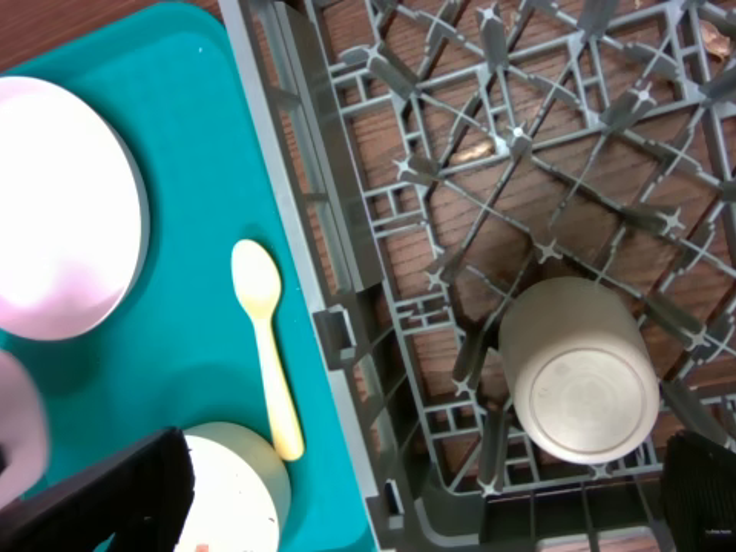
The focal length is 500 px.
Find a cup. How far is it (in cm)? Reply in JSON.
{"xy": [580, 376], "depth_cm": 19.5}
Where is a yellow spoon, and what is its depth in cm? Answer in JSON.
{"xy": [256, 282], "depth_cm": 33.6}
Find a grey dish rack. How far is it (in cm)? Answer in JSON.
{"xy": [468, 505], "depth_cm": 31.5}
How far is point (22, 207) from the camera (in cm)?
37.3
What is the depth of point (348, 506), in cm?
36.0
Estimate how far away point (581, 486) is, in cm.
30.3
